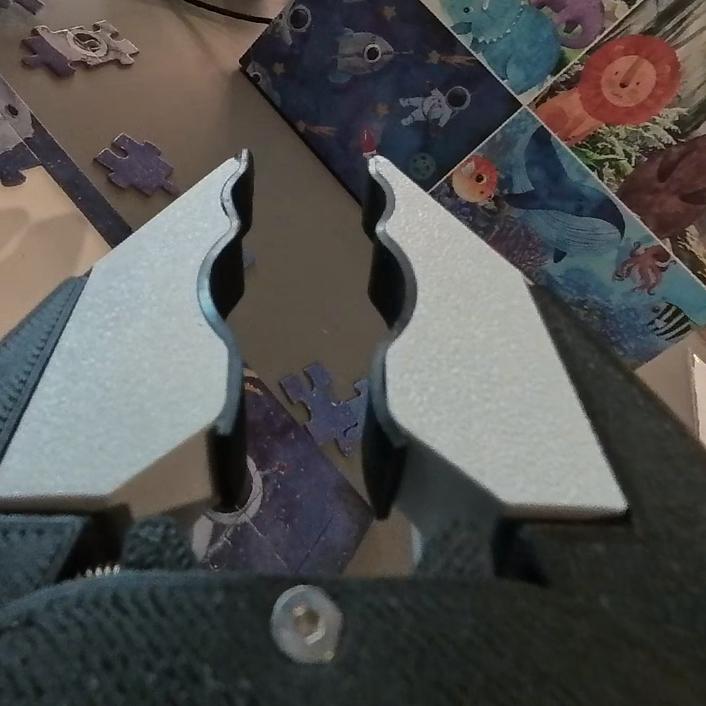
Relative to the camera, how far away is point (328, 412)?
0.906 ft

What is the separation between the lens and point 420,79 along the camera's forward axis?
0.333 meters

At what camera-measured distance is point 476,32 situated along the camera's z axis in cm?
31.6

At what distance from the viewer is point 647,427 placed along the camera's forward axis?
0.255 feet

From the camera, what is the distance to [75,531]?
6.4cm

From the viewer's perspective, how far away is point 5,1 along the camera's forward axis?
0.262m

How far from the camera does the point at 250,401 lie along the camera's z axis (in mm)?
254

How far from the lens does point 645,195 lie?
1.063ft
